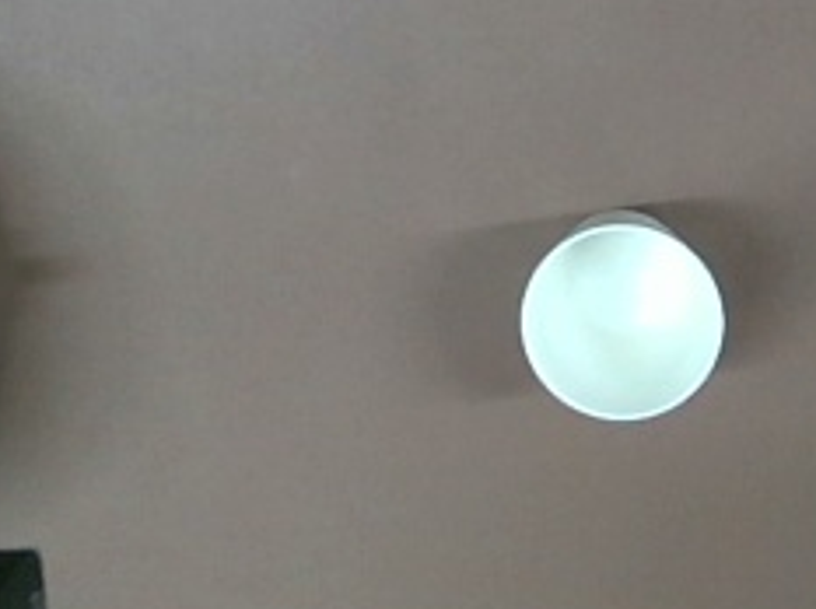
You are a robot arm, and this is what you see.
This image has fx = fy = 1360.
**Question:** Is the cup near (625, 320) less wide than 19 cm?
**Answer:** Yes

**Question:** Left or right: in which direction does the cup near (625, 320) need to move to be horizontally centred, with the camera kept still?
**Answer:** Left

